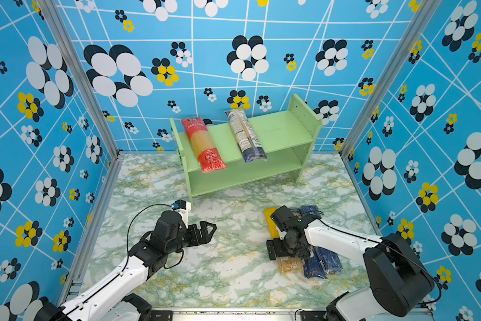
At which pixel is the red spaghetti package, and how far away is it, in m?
(210, 159), 0.768 m
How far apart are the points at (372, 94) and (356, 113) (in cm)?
10.9
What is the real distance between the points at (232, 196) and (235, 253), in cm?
25.6
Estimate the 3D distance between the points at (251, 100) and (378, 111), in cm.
53.4
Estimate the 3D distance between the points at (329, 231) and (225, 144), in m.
0.448
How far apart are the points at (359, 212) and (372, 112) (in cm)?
43.1
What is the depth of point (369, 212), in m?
1.062
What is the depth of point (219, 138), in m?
0.892
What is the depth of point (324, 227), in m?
0.602
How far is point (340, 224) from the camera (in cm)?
97.1
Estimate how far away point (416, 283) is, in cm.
44.8
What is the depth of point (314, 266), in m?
0.825
